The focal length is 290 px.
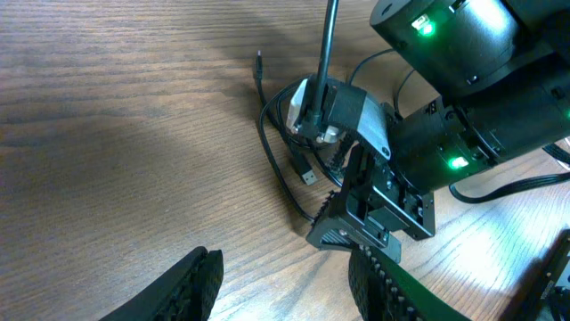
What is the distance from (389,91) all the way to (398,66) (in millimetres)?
61

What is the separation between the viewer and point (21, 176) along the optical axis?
0.204m

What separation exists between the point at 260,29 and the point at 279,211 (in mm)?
221

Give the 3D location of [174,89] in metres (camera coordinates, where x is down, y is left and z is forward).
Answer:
(-0.068, 0.109, 0.277)

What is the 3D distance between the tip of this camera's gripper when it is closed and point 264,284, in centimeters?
17.6

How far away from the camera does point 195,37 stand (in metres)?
0.308

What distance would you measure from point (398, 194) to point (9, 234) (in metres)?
0.263

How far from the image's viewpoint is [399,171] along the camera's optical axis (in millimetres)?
202

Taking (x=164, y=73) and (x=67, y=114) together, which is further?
(x=164, y=73)

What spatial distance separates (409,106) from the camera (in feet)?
1.410

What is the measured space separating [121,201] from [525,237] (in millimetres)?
557

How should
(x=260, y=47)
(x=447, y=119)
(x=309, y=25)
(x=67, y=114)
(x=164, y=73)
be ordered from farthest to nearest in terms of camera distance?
1. (x=309, y=25)
2. (x=260, y=47)
3. (x=164, y=73)
4. (x=67, y=114)
5. (x=447, y=119)

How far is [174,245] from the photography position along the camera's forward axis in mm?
232

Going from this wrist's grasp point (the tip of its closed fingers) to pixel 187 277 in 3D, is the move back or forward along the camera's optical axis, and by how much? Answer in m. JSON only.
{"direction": "back", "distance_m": 0.020}

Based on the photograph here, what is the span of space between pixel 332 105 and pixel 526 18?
0.107 m

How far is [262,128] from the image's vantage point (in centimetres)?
30.2

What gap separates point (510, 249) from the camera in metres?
0.421

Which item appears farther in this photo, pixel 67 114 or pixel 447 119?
pixel 67 114

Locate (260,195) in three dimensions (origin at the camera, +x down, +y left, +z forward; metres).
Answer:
(0.033, 0.026, 0.279)

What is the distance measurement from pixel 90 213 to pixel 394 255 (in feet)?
0.746

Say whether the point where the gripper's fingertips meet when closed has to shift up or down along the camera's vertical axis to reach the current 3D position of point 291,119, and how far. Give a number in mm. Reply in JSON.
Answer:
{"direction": "up", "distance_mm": 64}

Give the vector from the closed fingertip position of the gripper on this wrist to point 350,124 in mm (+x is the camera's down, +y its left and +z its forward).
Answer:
(-58, -43, 99)

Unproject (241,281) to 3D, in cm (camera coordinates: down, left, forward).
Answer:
(10.2, 3.9, 24.6)

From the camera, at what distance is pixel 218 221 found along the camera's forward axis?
0.254 m

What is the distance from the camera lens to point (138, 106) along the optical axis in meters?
0.257

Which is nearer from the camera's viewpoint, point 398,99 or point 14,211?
point 14,211

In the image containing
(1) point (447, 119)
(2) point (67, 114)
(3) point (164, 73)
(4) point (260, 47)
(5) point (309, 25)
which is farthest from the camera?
(5) point (309, 25)
